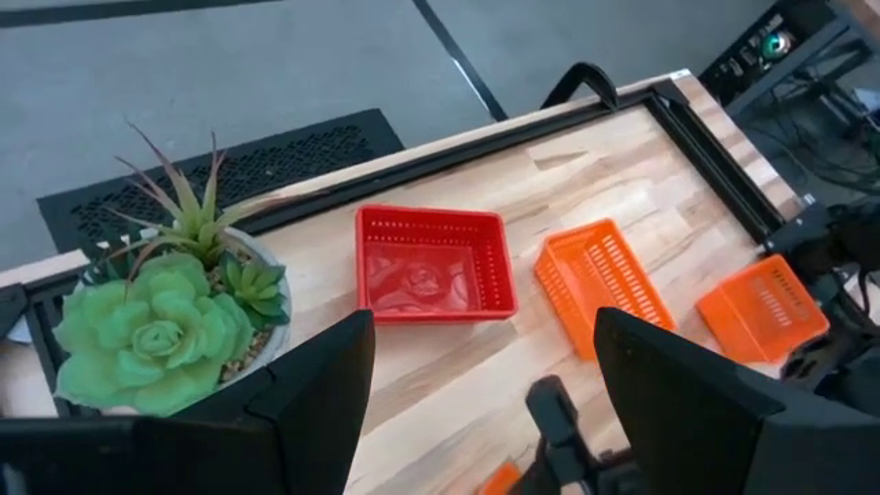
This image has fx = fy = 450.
Tool tip moves 0.3 m along its heading. Still short of the red basket at pixel (435,279) afterwards? (yes/no) Yes
What lateral offset do the fingertips have to make up to be aligned with the red basket at pixel (435,279)? Tell me briefly. 0.022 m left, roughly.
